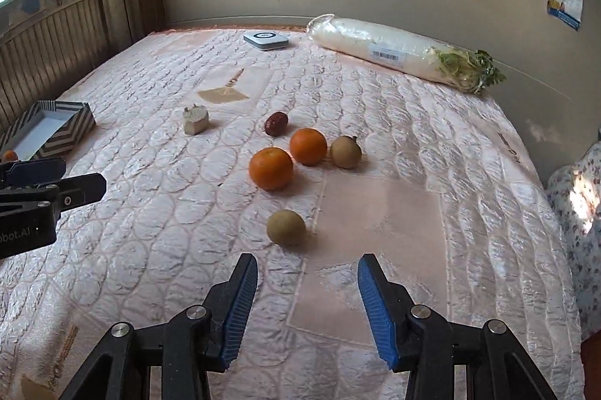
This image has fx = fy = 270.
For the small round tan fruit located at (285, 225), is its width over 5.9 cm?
no
